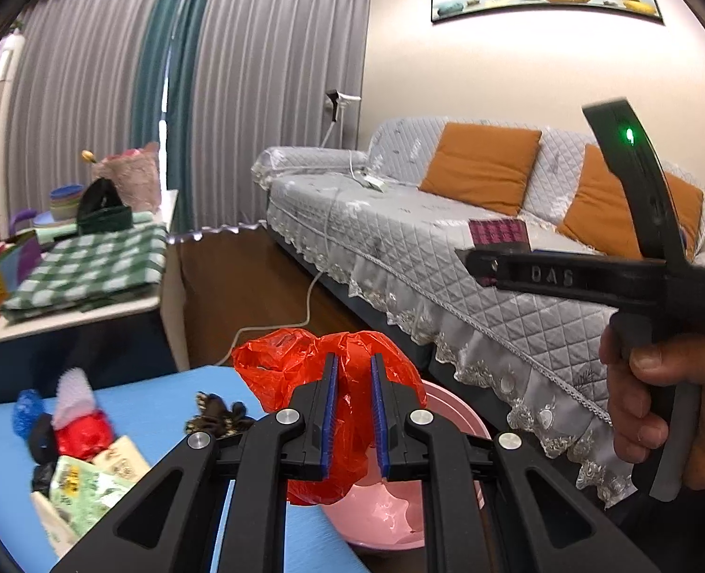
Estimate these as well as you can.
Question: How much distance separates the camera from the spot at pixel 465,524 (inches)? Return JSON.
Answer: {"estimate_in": 1.6}

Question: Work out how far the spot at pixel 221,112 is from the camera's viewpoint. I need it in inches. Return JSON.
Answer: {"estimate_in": 63.7}

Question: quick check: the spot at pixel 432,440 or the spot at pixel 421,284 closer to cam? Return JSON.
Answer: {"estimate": "spot at pixel 432,440"}

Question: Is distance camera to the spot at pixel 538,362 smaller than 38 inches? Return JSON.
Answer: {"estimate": true}

